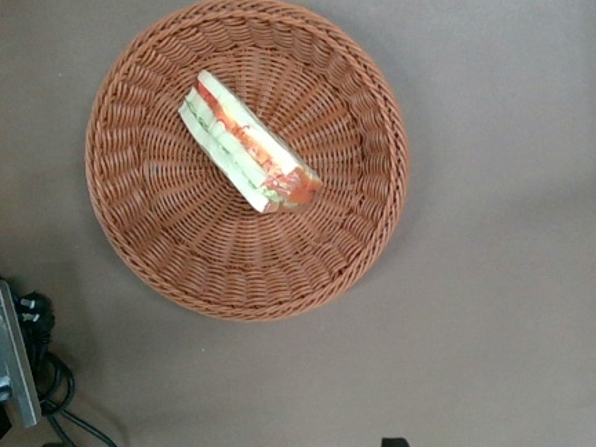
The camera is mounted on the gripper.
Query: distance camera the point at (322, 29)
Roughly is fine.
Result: 18 inches.
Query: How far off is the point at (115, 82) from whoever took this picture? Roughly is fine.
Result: 18 inches.
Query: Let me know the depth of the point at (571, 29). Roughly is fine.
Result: 20 inches.
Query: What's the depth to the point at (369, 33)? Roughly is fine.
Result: 20 inches.
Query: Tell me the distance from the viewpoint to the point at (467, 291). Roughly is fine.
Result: 22 inches.
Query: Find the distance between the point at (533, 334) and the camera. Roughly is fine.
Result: 23 inches.
